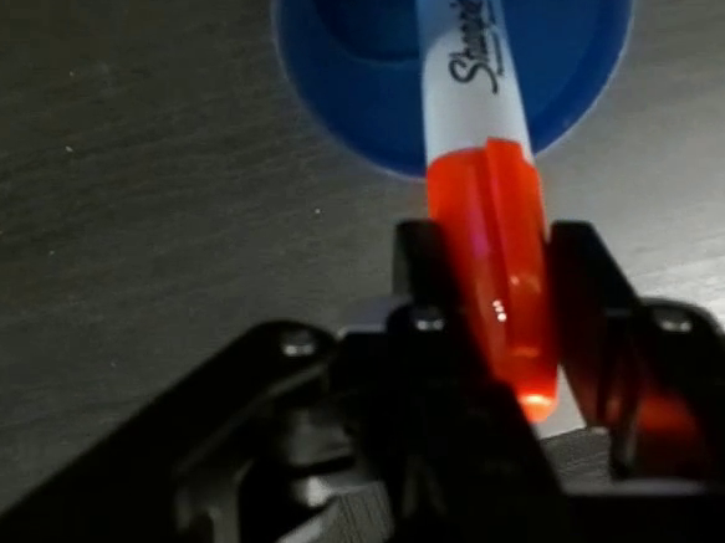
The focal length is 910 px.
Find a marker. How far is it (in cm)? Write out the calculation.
Position in the image: (485, 198)
Edges: (427, 170), (531, 159)
Apparent size = sqrt((531 - 427)^2 + (170 - 159)^2) = 105 px
True size: about 2.0 cm
Distance = focal length * true size / apparent size = 910 * 2.0 / 105 = 17.3 cm
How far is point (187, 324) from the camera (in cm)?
29.1
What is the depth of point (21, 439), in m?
0.298
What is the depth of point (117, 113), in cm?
26.8
